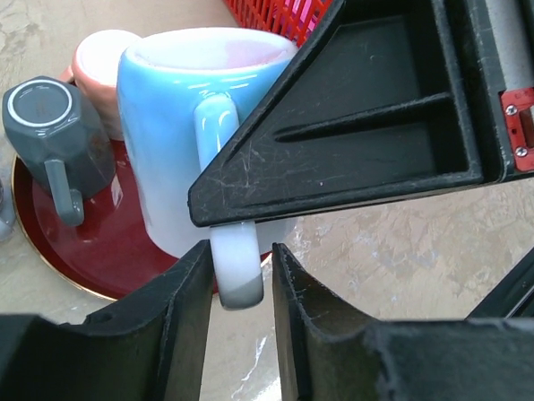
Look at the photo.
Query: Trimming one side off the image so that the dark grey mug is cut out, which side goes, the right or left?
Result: left
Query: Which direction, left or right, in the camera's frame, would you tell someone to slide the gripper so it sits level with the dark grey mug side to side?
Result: left
